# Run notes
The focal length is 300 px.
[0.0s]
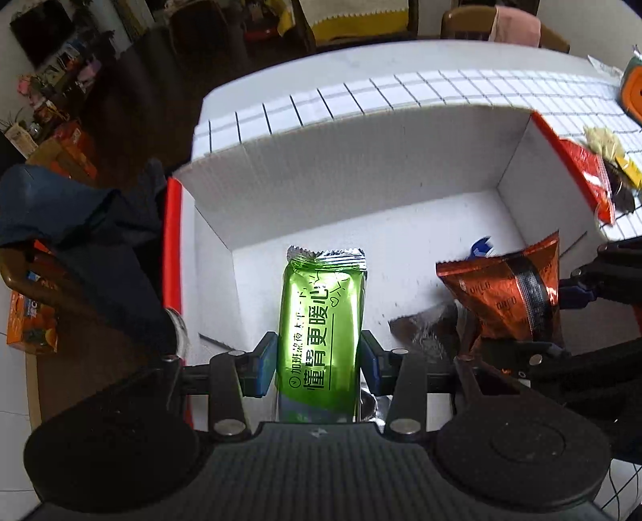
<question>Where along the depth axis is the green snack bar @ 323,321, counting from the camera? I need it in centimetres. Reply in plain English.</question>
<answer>The depth of the green snack bar @ 323,321 is 14.8 cm.</answer>
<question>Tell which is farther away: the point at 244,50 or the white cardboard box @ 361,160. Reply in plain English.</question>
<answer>Of the point at 244,50 and the white cardboard box @ 361,160, the more remote from the camera is the point at 244,50.</answer>
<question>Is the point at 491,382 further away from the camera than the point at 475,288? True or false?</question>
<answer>false</answer>
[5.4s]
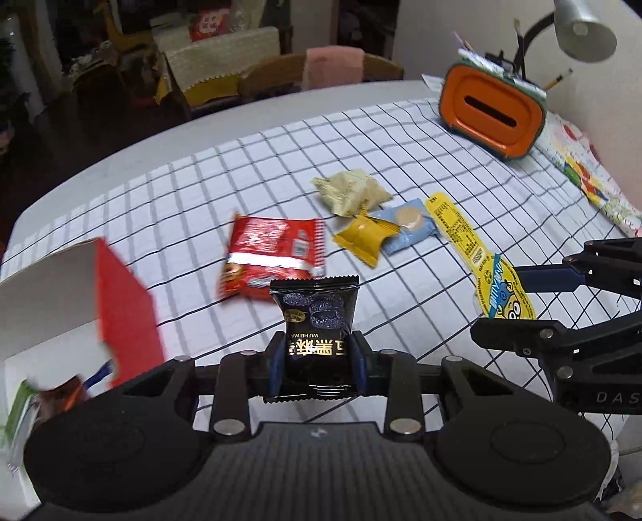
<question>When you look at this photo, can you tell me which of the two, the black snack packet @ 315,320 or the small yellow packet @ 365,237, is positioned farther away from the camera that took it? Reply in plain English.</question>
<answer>In terms of distance to the camera, between the black snack packet @ 315,320 and the small yellow packet @ 365,237 the larger belongs to the small yellow packet.</answer>
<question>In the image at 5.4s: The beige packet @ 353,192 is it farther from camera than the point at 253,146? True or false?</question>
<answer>false</answer>
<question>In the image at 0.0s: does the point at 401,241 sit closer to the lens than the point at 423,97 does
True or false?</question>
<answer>true</answer>
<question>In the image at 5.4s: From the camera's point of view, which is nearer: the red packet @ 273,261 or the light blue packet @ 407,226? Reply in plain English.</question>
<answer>Checking the red packet @ 273,261 against the light blue packet @ 407,226, the one with less depth is the red packet.</answer>
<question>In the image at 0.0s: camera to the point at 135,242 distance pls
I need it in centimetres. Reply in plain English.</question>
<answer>In camera coordinates, the point at 135,242 has a depth of 61.0 cm.</answer>
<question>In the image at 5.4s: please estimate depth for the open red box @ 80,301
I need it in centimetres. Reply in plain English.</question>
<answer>The camera is separated from the open red box @ 80,301 by 23.3 cm.</answer>
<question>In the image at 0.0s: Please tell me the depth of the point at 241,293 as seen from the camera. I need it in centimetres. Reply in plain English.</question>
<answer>The camera sees the point at 241,293 at a depth of 25.0 cm.</answer>
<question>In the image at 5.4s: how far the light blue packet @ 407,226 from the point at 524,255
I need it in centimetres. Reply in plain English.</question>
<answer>The actual distance between the light blue packet @ 407,226 and the point at 524,255 is close to 17.9 cm.</answer>
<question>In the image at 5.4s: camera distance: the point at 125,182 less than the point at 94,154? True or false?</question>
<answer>true</answer>
